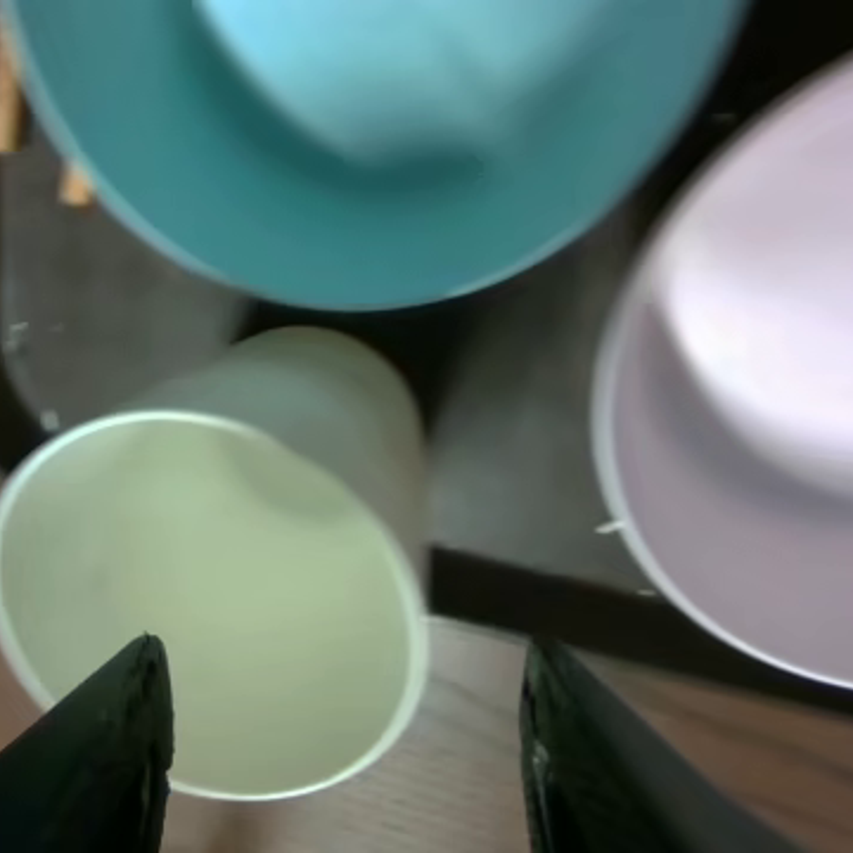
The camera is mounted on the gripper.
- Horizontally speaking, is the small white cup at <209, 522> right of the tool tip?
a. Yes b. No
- b
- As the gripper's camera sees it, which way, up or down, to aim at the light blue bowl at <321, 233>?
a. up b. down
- a
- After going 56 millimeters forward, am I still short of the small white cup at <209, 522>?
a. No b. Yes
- b
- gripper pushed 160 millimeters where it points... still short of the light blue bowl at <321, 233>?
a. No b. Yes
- a
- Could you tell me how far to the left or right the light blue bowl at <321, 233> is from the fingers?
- 4 millimeters left
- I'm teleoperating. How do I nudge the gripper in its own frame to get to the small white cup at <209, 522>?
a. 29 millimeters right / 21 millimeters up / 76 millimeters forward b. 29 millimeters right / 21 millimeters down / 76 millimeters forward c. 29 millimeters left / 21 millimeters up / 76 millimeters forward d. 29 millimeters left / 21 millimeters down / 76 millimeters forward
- d
